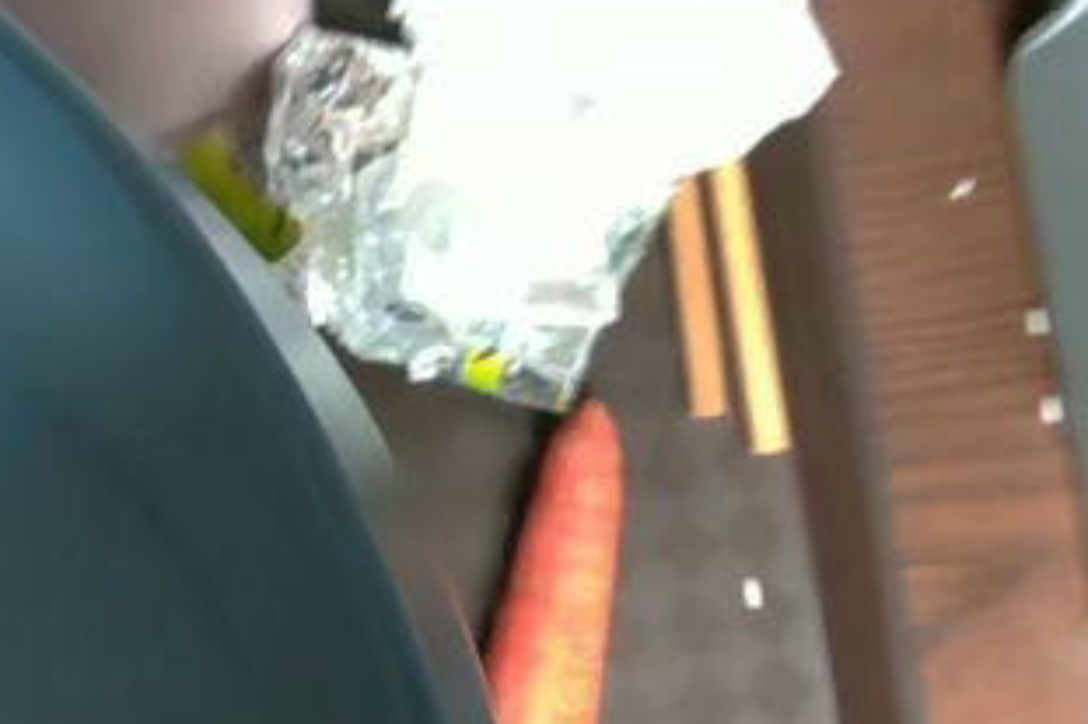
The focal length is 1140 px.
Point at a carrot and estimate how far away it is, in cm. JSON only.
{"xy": [544, 655], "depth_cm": 22.5}
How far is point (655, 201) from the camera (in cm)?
22.7
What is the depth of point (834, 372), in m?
0.27
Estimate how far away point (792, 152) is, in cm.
27.2
